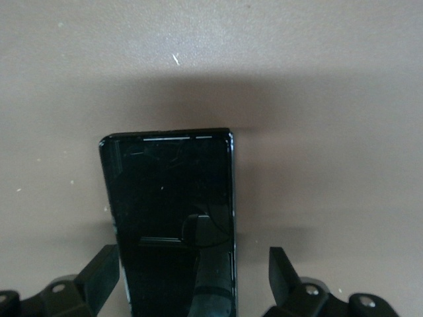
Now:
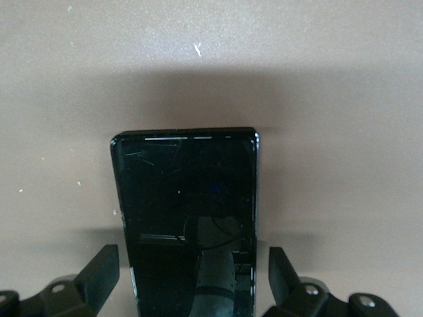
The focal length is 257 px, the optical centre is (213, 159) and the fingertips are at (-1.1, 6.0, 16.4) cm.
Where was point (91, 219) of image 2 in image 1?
[84, 215]
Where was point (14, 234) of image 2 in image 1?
[13, 230]
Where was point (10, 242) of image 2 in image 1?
[9, 238]
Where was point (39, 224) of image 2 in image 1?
[36, 220]
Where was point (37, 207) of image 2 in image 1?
[34, 204]
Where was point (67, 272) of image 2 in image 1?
[66, 270]
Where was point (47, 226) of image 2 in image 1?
[44, 222]
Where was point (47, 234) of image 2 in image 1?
[44, 230]
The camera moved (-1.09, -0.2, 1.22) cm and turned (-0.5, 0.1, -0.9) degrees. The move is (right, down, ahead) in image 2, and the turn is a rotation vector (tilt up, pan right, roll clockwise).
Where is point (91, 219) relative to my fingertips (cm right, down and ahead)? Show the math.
In image 1: (84, 215)
Lens distortion: small
Without the rotation = (84, 215) rotated by (0.5, -0.1, 0.9) degrees = (83, 211)
Disparity in x = 83 − 91 = -8 px, too small to triangulate
Depth by eye ≈ 14.6 cm
Right of the camera = (x − centre x) × depth / focal length = (91 − 213) × 14.6 / 257 = -6.9 cm
Down from the camera = (y − centre y) × depth / focal length = (219 − 159) × 14.6 / 257 = 3.4 cm
Offset = (right, down, depth) − fingertips = (-6.9, 3.4, 14.6) − (-1.1, 6.0, 16.4) = (-5.8, -2.6, -1.8) cm
If I closed now, would that point be between the fingertips? no
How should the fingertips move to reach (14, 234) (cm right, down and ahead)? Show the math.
In image 1: (13, 230)
Lens distortion: small
Without the rotation = (13, 230) rotated by (0.5, -0.1, 0.9) degrees = (12, 225)
Disparity in y = 225 − 234 = -9 px, too small to triangulate
Depth by eye ≈ 15.1 cm
Right of the camera = (x − centre x) × depth / focal length = (14 − 213) × 15.1 / 257 = -11.7 cm
Down from the camera = (y − centre y) × depth / focal length = (234 − 159) × 15.1 / 257 = 4.4 cm
Offset = (right, down, depth) − fingertips = (-11.7, 4.4, 15.1) − (-1.1, 6.0, 16.4) = (-10.6, -1.6, -1.3) cm
If I closed now, would that point be between the fingertips? no
